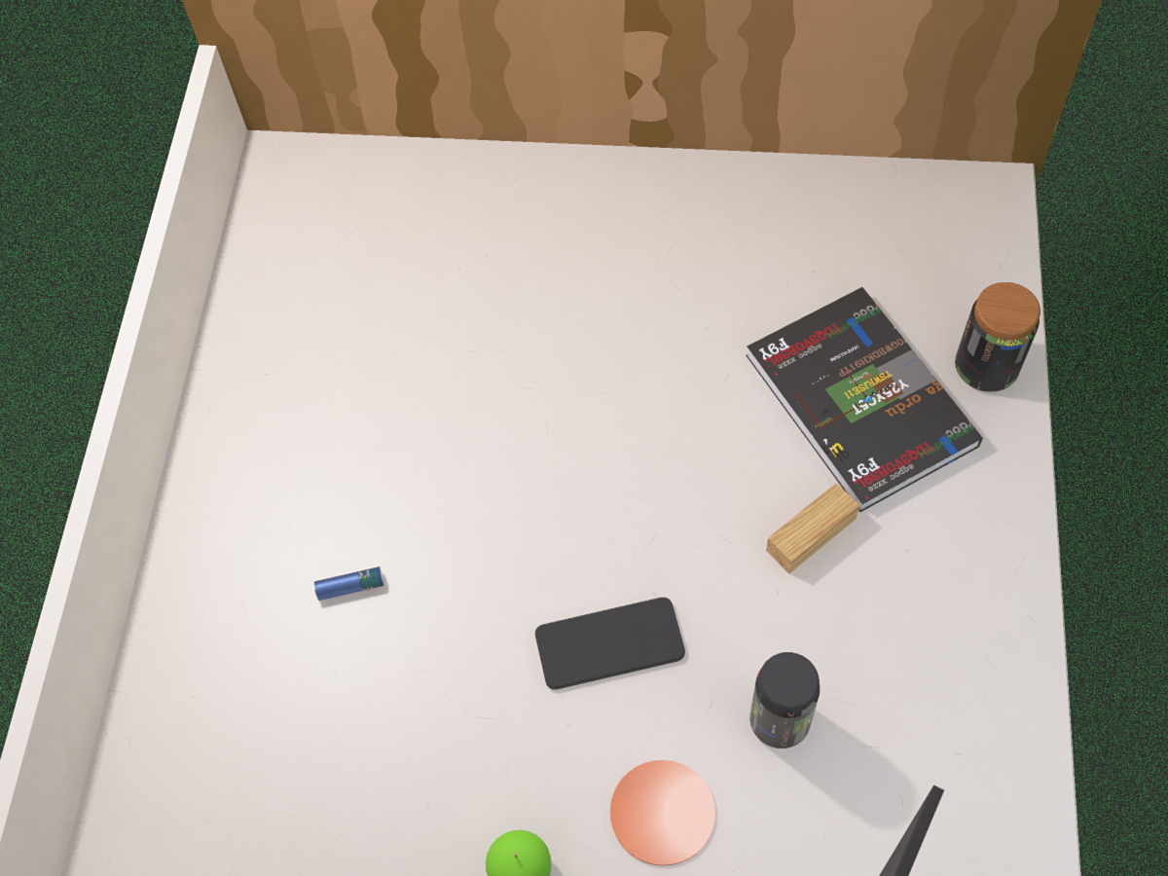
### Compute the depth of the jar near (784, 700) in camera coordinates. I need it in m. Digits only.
1.37

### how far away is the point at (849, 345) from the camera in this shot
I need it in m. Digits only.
1.66

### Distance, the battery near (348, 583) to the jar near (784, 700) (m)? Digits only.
0.47

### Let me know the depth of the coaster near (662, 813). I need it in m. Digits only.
1.44

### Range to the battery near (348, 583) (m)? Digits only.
1.55

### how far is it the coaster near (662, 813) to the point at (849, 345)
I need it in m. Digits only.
0.56

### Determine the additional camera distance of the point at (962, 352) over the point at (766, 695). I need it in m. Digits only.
0.26

